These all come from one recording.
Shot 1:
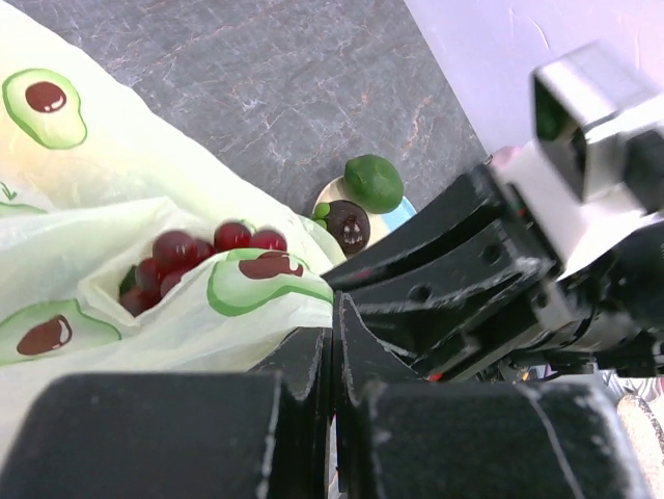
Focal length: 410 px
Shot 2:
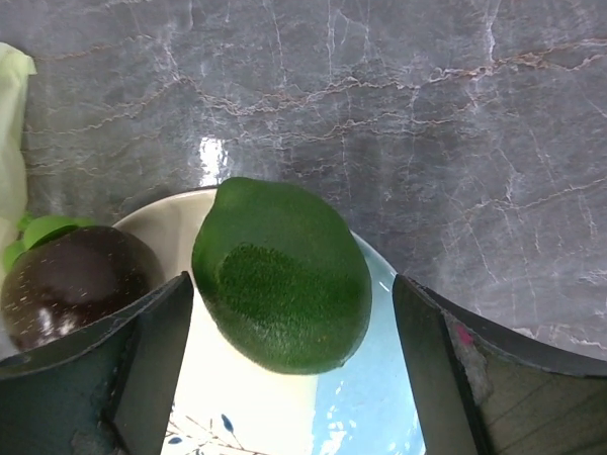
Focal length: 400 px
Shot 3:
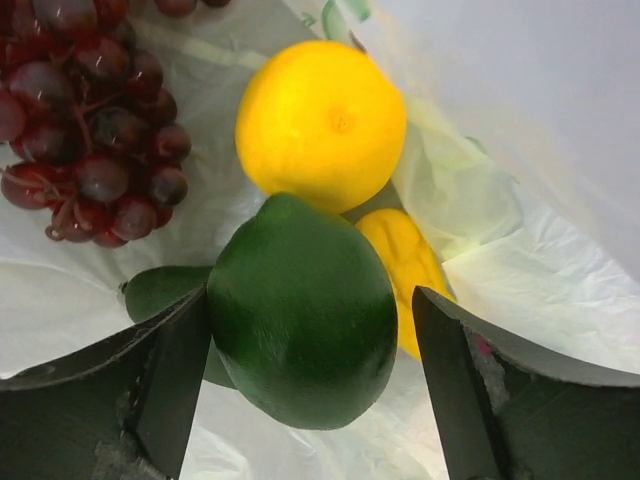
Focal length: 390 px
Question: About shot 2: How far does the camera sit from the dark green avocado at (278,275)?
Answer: The depth is 13.2 cm.

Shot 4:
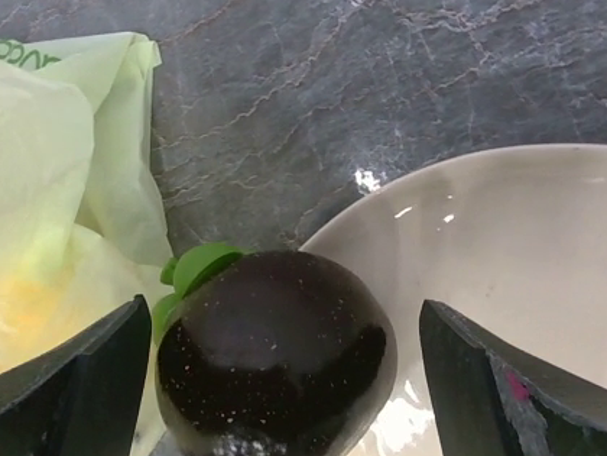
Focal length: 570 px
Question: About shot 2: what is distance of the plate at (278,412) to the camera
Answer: About 21.6 cm.

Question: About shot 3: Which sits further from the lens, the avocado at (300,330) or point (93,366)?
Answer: The avocado at (300,330), I'd say.

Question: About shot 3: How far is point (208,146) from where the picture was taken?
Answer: I'd say 21.4 cm.

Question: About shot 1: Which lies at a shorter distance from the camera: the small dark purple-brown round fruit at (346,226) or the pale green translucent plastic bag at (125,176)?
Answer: Pretty sure it's the pale green translucent plastic bag.

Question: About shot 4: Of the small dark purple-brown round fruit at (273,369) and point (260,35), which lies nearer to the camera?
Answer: the small dark purple-brown round fruit at (273,369)

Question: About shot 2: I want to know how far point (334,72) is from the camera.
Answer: Depth: 18.3 cm.

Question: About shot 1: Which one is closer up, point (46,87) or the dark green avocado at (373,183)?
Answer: Point (46,87) is the nearer one.

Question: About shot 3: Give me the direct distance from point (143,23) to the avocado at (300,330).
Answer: Approximately 18.2 cm.

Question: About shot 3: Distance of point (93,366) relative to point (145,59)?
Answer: Around 14.7 cm, point to point.

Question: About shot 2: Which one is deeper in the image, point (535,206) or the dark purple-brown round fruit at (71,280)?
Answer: Point (535,206) is more distant.

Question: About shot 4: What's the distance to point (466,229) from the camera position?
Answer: That's 16.1 cm.

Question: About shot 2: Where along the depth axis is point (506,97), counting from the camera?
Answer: The depth is 17.7 cm.

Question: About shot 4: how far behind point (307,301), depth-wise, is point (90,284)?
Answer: 3.4 cm, approximately.

